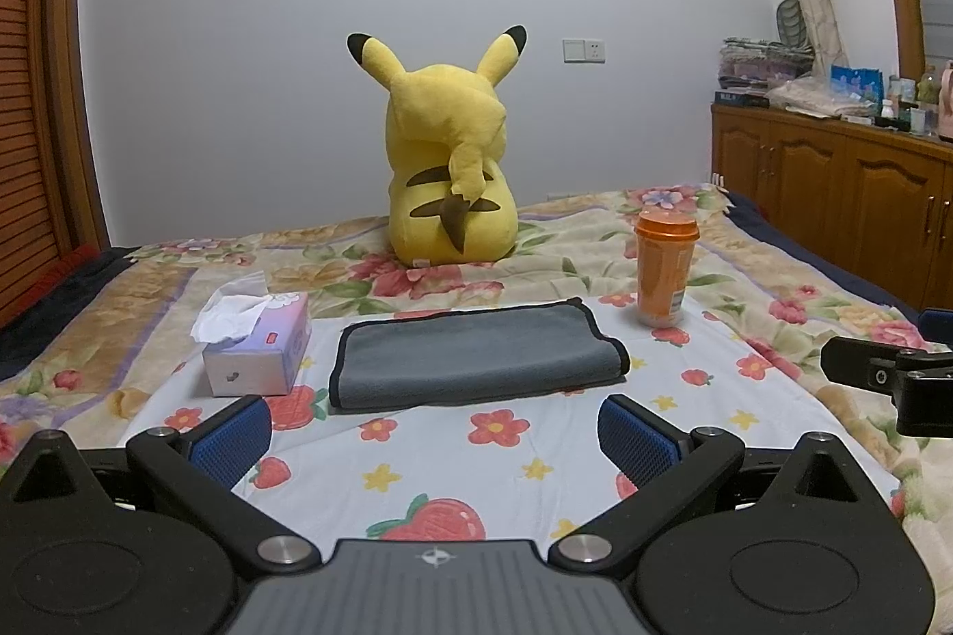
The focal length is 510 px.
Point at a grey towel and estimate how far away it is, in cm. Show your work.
Position in the image: (476, 356)
Edge pixels: (333, 371), (617, 340)
Span in pixels = sqrt((617 - 333)^2 + (371 - 340)^2) = 286 px
Real span ≈ 29.8 cm
Depth = focal length * real span / span in pixels = 510 * 29.8 / 286 = 53.1 cm
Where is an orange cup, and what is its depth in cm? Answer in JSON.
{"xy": [666, 236], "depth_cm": 54.7}
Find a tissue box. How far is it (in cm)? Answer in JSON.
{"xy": [260, 362], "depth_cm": 49.1}
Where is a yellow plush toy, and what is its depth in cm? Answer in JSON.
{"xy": [454, 211], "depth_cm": 82.9}
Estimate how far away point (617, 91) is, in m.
1.807
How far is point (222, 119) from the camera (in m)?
1.701
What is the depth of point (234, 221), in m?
1.844
